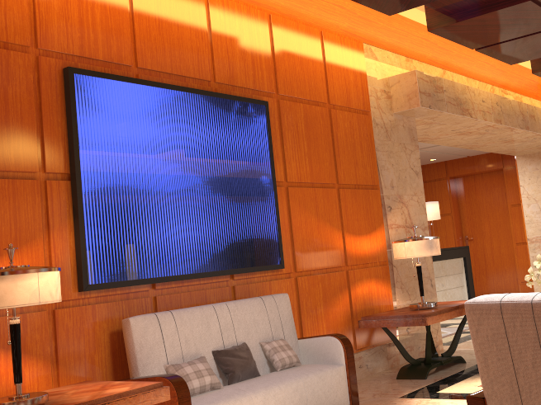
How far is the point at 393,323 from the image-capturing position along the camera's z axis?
654 cm

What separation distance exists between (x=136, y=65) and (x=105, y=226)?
1.25 metres

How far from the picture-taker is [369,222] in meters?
7.45

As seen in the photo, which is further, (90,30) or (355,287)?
(355,287)

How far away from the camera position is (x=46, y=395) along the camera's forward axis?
372 cm

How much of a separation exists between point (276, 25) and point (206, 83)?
46.2 inches

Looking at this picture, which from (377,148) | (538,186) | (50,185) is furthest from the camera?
(538,186)

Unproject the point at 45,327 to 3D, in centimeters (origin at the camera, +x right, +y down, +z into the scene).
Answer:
(-134, 75, 454)

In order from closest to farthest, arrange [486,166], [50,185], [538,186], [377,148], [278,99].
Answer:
[50,185]
[278,99]
[377,148]
[538,186]
[486,166]

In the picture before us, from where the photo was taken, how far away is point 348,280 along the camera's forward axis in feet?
23.1

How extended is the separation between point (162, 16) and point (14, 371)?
296cm

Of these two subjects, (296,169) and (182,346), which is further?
(296,169)

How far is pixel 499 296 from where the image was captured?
107 inches

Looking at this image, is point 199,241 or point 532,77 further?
point 532,77

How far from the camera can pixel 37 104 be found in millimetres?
4713

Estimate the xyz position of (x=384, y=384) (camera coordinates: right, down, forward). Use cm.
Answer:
(103, 164, 657)

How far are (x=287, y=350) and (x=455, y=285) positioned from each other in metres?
7.44

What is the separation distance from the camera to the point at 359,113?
25.0 feet

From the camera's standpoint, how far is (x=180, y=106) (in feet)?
18.2

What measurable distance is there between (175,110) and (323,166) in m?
1.92

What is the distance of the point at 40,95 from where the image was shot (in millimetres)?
4721

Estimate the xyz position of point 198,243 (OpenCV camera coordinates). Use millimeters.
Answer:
(-530, 305, 5513)

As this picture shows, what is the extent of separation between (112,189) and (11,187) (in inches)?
27.4
